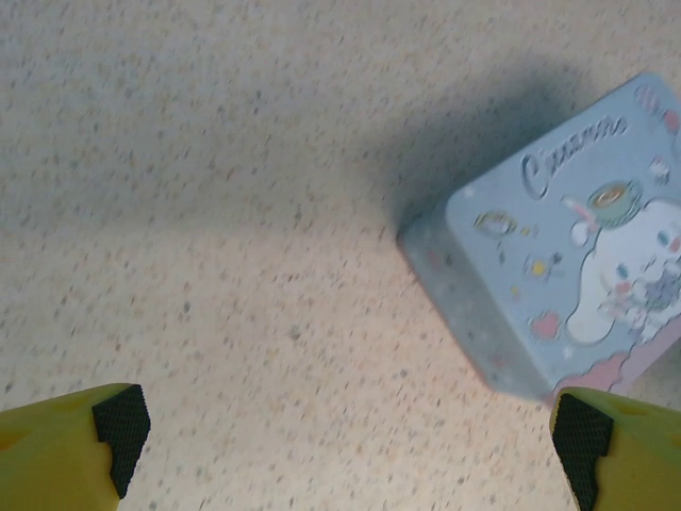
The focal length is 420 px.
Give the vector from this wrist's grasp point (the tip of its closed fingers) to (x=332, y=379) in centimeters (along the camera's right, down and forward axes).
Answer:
(-0.6, 4.0, 15.4)

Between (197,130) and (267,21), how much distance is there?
0.09 meters

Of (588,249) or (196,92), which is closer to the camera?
(588,249)

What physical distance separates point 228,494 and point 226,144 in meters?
0.20

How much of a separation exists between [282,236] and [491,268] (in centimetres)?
12.4

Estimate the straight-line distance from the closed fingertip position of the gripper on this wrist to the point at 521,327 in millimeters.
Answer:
134

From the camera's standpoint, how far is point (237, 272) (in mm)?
247

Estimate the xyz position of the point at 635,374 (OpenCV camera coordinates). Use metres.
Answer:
(0.149, 0.060, 0.207)

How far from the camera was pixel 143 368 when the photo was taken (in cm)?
22.7

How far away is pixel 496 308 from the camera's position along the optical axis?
198 millimetres

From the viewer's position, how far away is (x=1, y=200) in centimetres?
22.6

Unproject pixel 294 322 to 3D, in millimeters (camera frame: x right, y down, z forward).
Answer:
(-28, 40, 249)

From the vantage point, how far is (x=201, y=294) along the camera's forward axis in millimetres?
240

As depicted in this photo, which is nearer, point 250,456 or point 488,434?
point 250,456

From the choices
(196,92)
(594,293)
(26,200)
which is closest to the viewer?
(594,293)

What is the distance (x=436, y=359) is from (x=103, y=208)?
0.22m

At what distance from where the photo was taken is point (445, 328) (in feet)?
0.88

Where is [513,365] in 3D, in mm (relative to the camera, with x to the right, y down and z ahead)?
(90, 57, 214)

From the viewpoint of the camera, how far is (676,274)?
22.2cm

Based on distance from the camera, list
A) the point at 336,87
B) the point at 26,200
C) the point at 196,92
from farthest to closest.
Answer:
the point at 336,87
the point at 196,92
the point at 26,200

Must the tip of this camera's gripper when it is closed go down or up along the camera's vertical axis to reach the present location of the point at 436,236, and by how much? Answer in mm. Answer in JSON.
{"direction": "up", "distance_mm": 43}

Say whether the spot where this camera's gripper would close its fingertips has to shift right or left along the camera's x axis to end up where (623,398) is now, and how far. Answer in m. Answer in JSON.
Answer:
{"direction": "right", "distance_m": 0.055}

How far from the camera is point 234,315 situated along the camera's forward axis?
0.24 meters

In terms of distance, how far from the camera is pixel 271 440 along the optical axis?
0.23 meters

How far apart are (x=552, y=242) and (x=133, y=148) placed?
24.1 cm

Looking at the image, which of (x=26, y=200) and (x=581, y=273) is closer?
(x=581, y=273)

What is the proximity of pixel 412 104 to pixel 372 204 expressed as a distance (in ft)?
0.27
